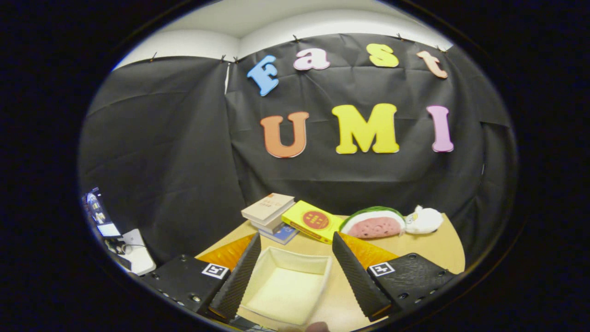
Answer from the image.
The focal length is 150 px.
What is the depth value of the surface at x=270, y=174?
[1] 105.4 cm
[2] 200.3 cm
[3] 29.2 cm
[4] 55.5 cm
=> 1
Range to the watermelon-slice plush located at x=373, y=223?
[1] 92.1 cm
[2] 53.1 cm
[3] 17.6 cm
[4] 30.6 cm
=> 2
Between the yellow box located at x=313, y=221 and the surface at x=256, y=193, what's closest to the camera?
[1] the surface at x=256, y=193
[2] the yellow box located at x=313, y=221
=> 2
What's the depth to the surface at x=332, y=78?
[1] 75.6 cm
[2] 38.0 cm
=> 1
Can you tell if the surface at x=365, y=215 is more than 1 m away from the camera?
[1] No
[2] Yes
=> 1
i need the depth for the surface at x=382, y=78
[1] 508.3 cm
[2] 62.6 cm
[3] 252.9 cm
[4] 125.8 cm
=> 2
